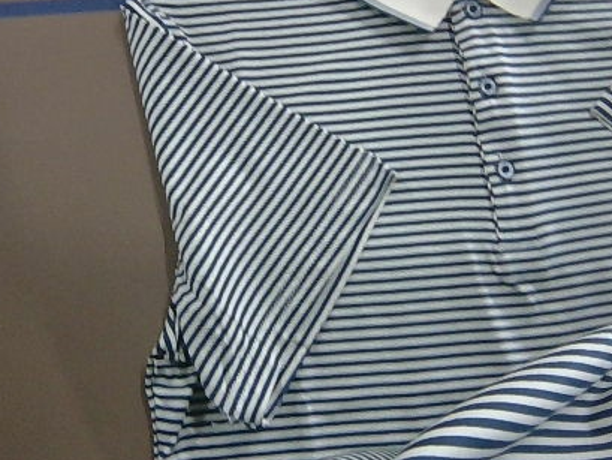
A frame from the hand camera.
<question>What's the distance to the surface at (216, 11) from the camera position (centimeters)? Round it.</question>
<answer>around 42 cm</answer>
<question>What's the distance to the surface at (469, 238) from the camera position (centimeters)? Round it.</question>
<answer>around 42 cm</answer>
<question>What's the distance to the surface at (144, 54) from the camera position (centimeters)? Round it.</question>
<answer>around 41 cm</answer>
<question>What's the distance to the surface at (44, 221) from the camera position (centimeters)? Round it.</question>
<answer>around 39 cm</answer>
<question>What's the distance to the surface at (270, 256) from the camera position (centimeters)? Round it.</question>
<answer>around 40 cm</answer>
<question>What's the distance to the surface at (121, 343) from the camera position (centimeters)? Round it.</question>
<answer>around 39 cm</answer>
